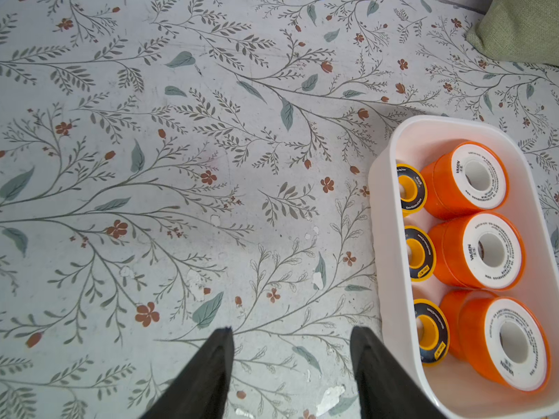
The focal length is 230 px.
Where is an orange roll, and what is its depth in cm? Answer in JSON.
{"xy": [501, 335], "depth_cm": 22.6}
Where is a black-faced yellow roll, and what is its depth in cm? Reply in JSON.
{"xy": [411, 181], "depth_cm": 26.6}
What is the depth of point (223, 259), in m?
0.221
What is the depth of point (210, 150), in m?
0.242
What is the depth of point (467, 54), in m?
0.352
